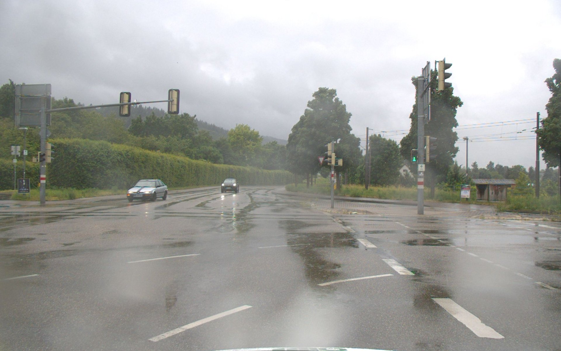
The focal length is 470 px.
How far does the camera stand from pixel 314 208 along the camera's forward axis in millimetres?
23731

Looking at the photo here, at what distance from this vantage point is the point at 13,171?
42756 millimetres

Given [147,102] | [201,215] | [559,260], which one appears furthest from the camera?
[147,102]

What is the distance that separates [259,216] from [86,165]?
81.1 feet

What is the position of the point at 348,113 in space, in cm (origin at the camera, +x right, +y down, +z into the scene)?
(592, -530, 4416)

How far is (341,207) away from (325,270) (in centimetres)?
1752

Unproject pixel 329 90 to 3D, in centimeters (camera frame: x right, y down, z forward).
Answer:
(421, -740, 4448)

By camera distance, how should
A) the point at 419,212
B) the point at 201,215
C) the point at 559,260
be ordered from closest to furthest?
the point at 559,260
the point at 201,215
the point at 419,212

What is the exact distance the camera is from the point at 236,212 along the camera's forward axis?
68.5 ft

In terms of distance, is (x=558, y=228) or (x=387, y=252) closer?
(x=387, y=252)

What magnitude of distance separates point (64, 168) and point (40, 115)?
982 centimetres

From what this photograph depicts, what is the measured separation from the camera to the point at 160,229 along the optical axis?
13.5 meters

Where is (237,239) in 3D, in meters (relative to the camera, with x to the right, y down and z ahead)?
(-1.18, 1.57, 11.75)

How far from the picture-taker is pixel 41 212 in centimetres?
2763

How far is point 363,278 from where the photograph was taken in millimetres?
7328

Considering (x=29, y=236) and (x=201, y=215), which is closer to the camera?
(x=29, y=236)

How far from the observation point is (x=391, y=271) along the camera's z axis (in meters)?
7.79

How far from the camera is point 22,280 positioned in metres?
6.91

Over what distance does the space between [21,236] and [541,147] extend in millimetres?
29294

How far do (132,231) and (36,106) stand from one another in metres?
19.5

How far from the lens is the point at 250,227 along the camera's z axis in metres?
14.3

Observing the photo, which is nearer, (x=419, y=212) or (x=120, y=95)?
(x=419, y=212)

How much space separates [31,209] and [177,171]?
1229 inches
